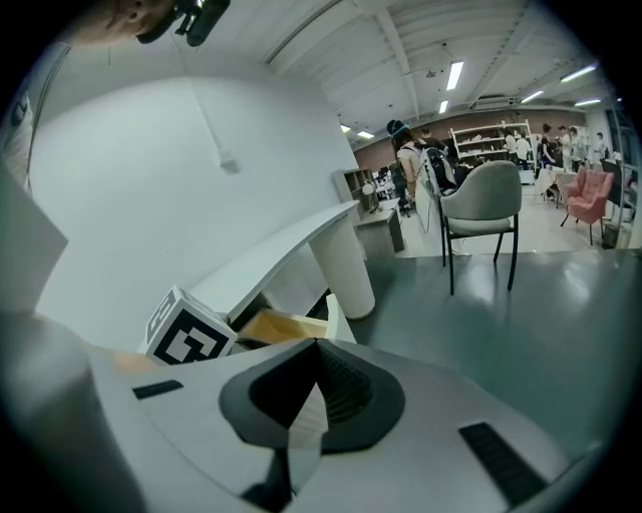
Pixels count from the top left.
<question>Does the gap between the lens and the spot at pixel (202, 269) exceed 40 cm? True or false?</question>
<answer>True</answer>
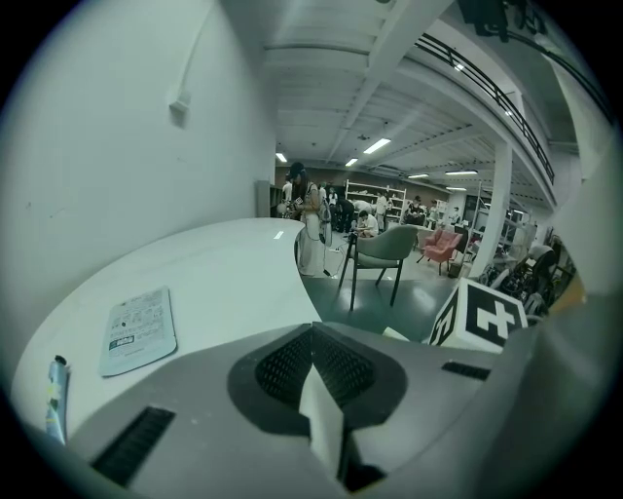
<question>Does the gap between the lens and the spot at pixel (320, 279) exceed 80 cm? True or false?</question>
<answer>True</answer>
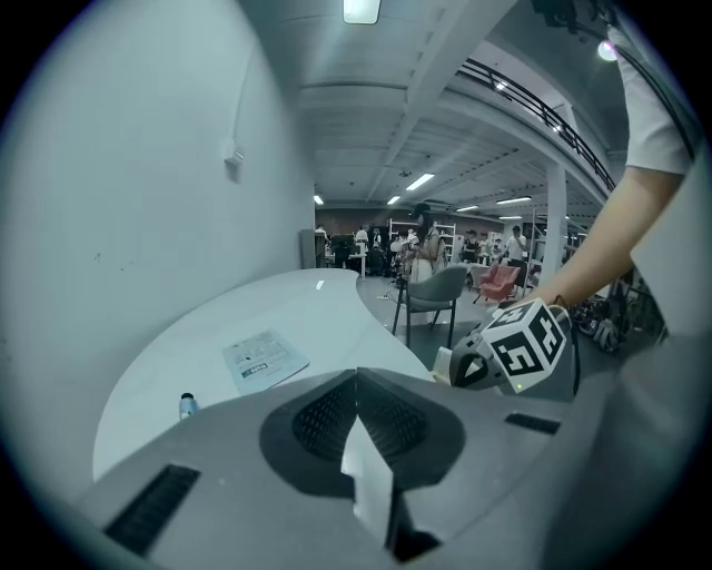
<question>Does the gap between the lens and the spot at pixel (234, 336) exceed 50 cm? True or false?</question>
<answer>False</answer>
